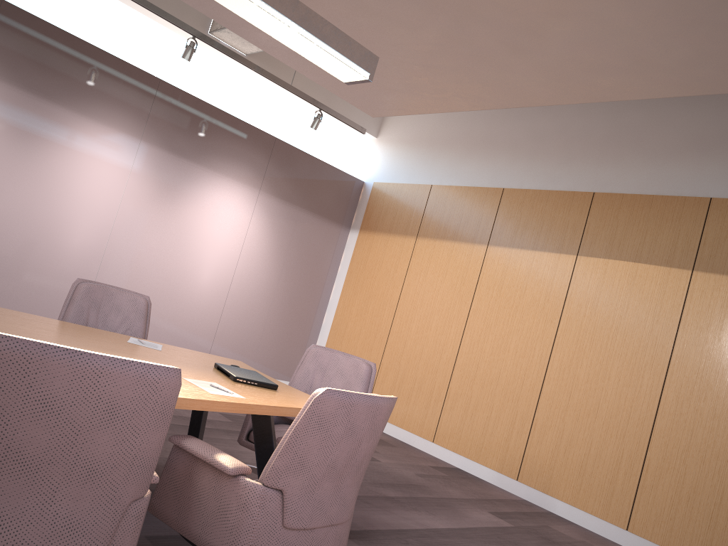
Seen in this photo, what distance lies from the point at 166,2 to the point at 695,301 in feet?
19.4

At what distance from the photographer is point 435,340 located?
23.5 feet

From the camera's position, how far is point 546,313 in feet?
20.5

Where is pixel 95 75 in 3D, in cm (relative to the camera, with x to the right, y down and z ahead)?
(-267, -196, 627)

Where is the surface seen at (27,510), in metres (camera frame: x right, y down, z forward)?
(-0.74, 0.52, 1.39)

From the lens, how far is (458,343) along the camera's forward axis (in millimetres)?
6931

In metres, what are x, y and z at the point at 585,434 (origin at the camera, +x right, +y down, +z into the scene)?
(1.99, 1.46, 5.67)

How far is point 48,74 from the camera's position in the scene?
599 cm

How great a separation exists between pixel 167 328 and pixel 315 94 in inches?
136

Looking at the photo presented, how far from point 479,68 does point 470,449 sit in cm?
386

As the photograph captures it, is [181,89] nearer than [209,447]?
No

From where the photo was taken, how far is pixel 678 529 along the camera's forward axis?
4.96 meters

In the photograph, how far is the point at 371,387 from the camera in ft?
12.8

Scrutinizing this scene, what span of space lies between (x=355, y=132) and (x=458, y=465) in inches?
186

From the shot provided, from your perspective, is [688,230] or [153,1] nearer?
[688,230]

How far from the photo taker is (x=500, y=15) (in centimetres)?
365

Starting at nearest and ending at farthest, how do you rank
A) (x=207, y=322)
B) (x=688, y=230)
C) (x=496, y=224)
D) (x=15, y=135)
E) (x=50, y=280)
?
(x=688, y=230) < (x=15, y=135) < (x=50, y=280) < (x=496, y=224) < (x=207, y=322)

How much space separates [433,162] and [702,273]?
3565mm

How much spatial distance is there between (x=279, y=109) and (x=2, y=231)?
3.61m

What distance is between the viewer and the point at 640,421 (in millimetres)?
5367

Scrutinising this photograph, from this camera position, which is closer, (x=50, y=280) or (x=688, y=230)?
(x=688, y=230)

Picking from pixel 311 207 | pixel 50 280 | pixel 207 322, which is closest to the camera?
pixel 50 280

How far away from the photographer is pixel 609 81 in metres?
4.05
